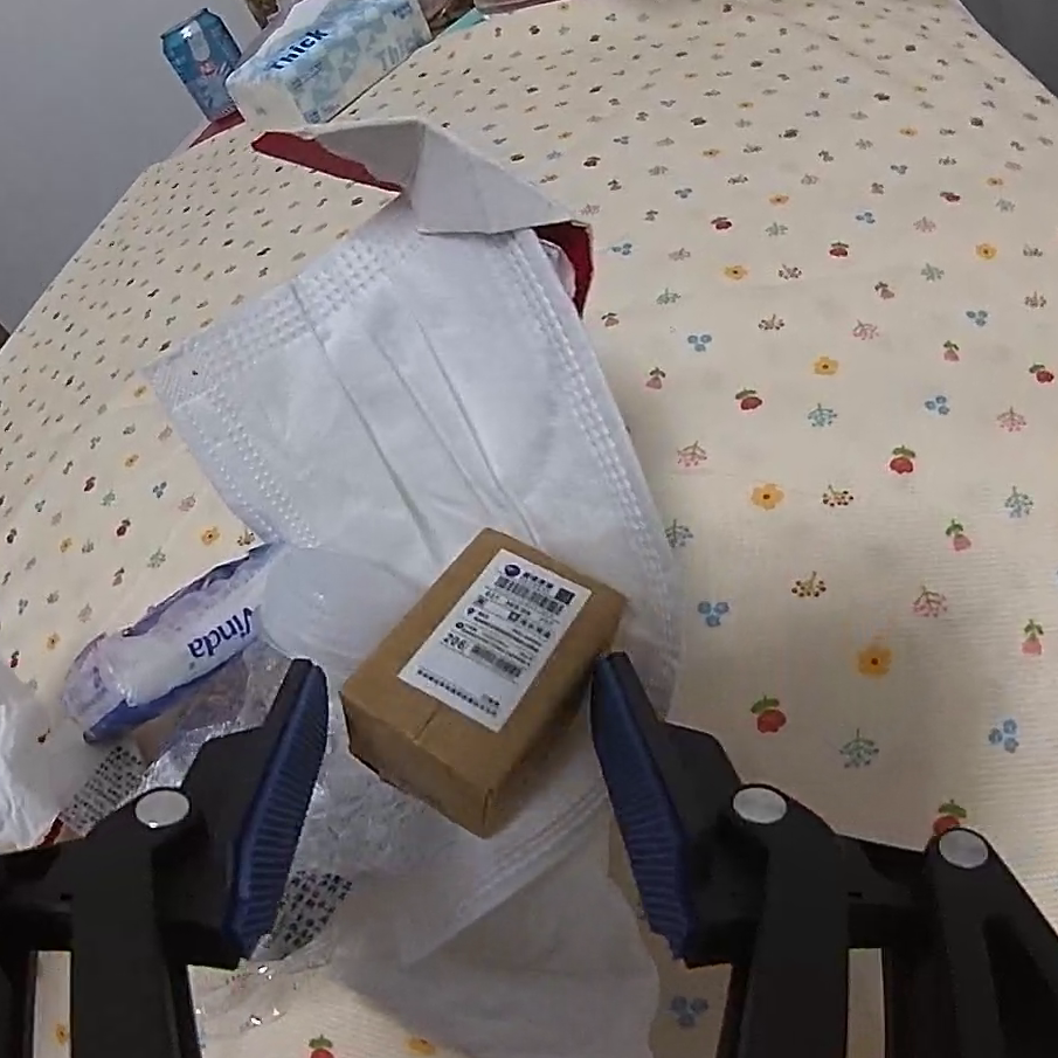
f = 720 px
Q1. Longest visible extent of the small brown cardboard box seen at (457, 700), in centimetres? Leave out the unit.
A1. 4.7

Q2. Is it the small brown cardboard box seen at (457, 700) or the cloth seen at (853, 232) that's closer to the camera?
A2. small brown cardboard box

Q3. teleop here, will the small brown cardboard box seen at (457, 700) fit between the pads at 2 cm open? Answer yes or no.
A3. no

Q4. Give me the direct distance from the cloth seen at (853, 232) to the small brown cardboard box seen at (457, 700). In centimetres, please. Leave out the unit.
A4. 20.5

